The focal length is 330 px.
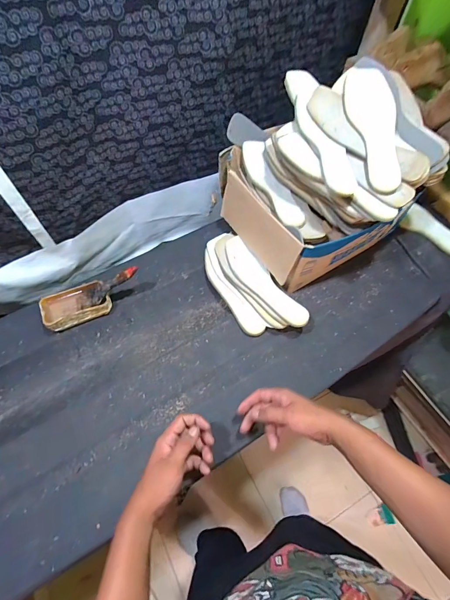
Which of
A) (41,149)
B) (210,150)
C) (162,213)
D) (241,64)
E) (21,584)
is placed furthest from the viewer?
(162,213)

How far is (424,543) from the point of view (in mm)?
396

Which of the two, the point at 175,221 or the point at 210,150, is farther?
the point at 175,221

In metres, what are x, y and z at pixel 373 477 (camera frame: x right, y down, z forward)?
(0.201, 0.241, 0.443)

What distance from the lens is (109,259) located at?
1.007 meters

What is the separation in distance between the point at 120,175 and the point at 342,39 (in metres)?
0.674

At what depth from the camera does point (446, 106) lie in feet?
2.196

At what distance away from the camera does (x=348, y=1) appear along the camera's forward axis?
0.767m

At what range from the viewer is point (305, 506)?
130.7cm

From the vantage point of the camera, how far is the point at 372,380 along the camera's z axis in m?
1.228

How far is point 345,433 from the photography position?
0.470 meters

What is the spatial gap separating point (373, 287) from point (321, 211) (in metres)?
0.228

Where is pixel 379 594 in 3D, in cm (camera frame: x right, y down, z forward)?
(13.9, 26.6, 29.4)

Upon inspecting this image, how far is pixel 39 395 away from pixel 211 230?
0.512m

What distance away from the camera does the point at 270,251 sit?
2.179 feet

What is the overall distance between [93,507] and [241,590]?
0.934 ft

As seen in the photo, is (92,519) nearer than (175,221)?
Yes

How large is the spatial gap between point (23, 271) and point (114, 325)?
0.969ft

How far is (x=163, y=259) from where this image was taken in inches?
29.83

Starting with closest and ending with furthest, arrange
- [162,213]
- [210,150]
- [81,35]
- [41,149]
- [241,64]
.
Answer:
[81,35] < [41,149] < [241,64] < [210,150] < [162,213]

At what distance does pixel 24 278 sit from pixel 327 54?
97.0 cm

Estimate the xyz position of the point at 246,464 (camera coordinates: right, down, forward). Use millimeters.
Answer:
(91, 705, 1400)
